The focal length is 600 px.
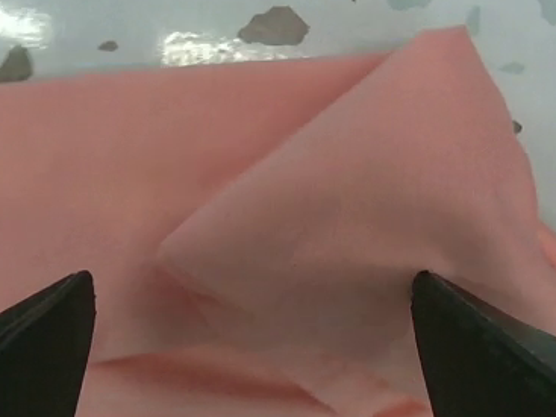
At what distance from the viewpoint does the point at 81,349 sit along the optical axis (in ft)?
0.449

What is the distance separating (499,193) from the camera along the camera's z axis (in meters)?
0.145

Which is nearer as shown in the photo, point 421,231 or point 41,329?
point 41,329

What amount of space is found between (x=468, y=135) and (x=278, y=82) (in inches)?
2.30

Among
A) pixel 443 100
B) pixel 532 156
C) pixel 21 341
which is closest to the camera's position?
pixel 21 341

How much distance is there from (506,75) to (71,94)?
0.442 feet

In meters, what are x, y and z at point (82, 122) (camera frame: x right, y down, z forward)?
(-0.058, -0.026, 0.175)

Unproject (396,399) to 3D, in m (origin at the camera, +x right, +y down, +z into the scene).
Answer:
(0.037, 0.060, 0.187)

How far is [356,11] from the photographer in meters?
0.183

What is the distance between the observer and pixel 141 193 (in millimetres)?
177

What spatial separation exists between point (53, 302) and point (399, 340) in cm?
9.2

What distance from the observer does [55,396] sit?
0.390 feet

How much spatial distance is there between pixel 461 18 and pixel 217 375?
135 mm

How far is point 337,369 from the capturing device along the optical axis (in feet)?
0.582

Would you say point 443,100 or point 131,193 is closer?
point 443,100

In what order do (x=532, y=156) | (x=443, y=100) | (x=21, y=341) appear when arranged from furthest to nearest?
1. (x=532, y=156)
2. (x=443, y=100)
3. (x=21, y=341)

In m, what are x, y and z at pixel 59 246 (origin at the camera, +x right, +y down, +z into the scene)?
(-0.066, 0.012, 0.178)

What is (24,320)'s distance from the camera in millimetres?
108

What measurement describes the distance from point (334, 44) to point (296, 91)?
0.022m

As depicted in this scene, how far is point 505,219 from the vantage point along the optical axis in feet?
0.473

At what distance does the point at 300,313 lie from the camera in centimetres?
16.1

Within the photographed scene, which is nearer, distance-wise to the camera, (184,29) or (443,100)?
(443,100)
